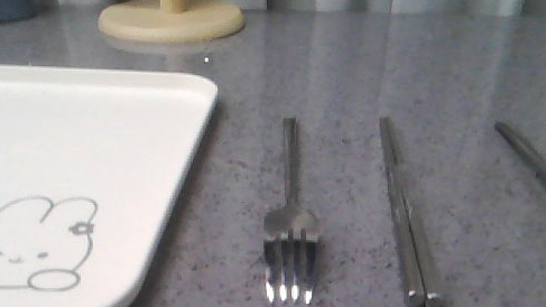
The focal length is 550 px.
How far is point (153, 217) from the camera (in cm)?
26.6
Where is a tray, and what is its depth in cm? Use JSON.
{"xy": [48, 170], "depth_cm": 30.5}
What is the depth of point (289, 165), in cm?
31.3
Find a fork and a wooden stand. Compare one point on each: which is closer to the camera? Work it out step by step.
Fork: at (290, 226), depth: about 24.6 cm
Wooden stand: at (175, 17), depth: about 56.0 cm
Compare the depths: 24.6 < 56.0
Answer: fork
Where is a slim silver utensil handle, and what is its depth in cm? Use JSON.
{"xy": [415, 295], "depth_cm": 21.4}
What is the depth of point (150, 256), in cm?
22.4
